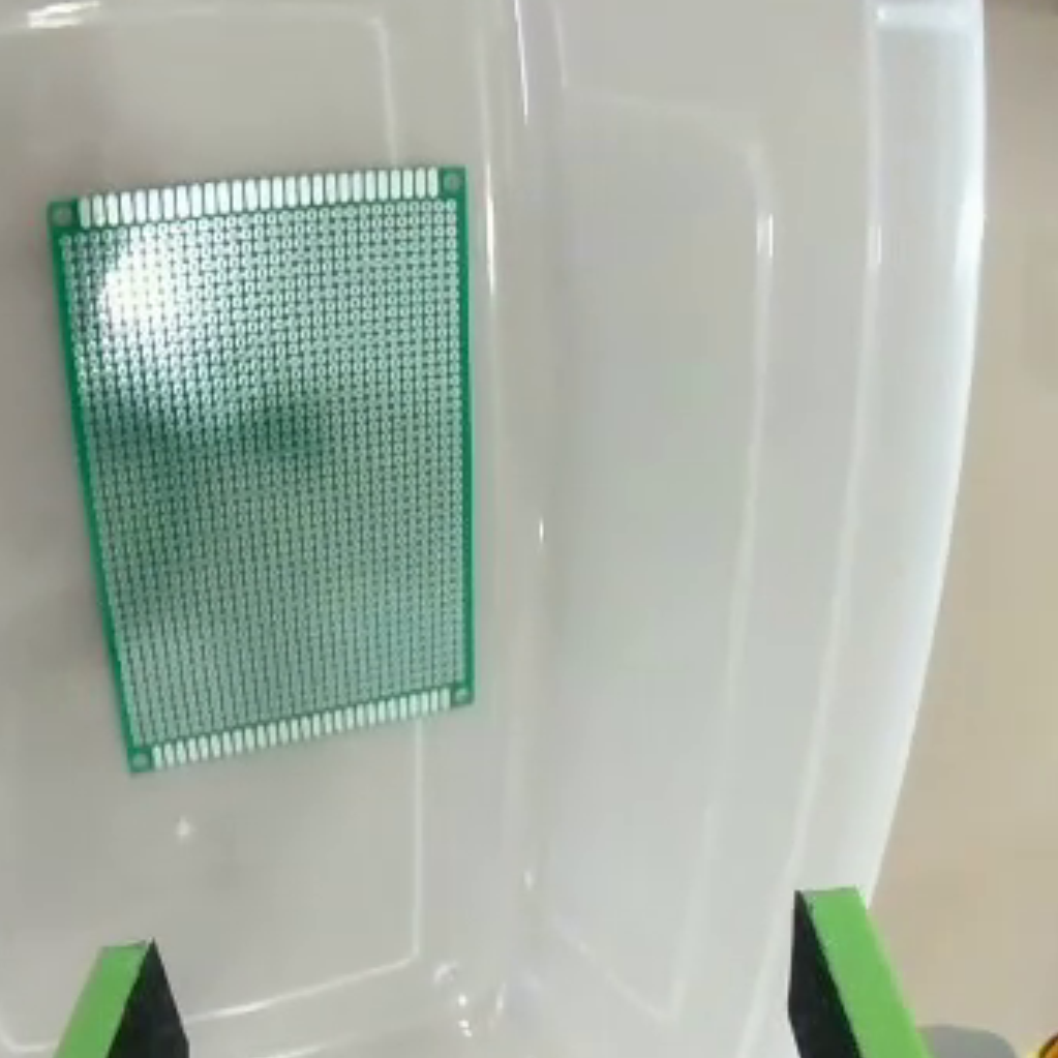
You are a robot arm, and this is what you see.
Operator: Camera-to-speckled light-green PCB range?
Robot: The distance from the camera to the speckled light-green PCB is 0.226 metres.
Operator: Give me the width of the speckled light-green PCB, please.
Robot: The true width of the speckled light-green PCB is 0.083 metres.
